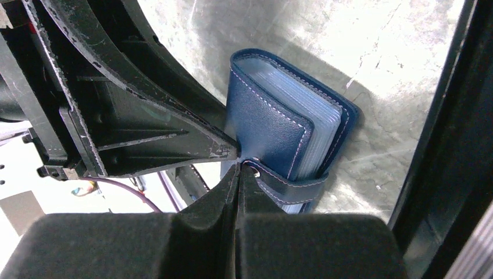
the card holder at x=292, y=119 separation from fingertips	5.1 cm
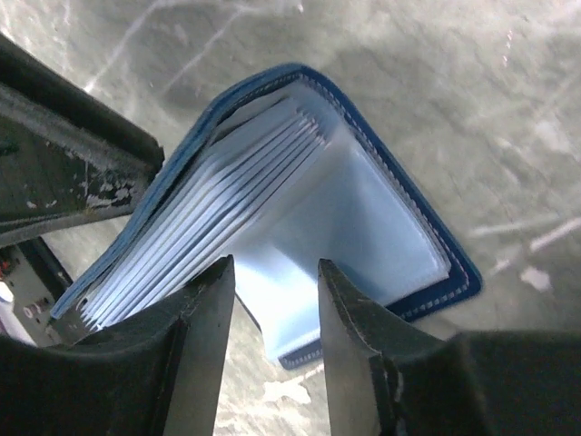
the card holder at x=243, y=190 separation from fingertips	4.6 cm
